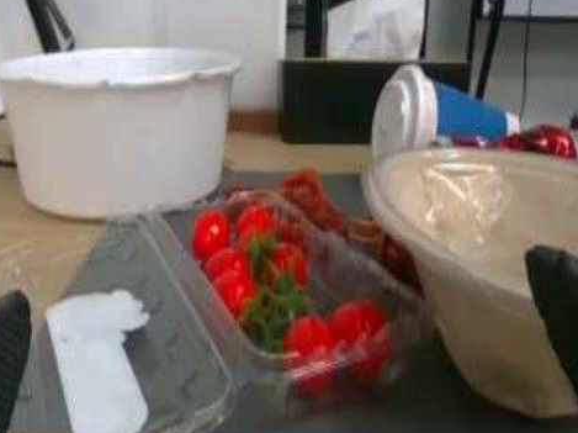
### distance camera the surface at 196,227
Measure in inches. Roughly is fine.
16

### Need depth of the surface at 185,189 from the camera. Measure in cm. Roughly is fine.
52

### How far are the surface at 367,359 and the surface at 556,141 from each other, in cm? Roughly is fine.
33

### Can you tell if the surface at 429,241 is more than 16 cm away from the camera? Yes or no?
yes

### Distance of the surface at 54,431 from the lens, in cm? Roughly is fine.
26

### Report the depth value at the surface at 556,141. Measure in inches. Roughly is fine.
21

